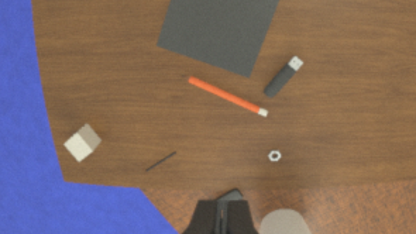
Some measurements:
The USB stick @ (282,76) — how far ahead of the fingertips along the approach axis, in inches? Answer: 8.4 inches
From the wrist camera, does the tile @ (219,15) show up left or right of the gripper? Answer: Left
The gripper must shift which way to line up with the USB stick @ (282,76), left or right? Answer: Right
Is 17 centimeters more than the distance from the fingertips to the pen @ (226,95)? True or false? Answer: False
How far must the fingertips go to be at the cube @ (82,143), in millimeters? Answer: 275 millimeters
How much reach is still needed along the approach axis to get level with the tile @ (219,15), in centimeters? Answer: 21.7 centimeters
